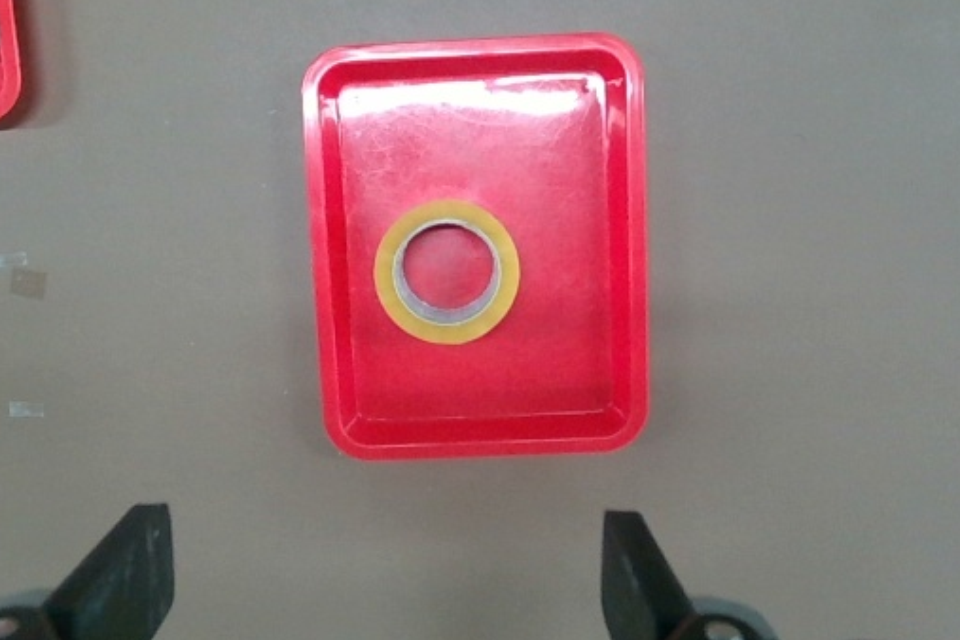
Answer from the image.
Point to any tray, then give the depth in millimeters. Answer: (x=589, y=370), 617 mm
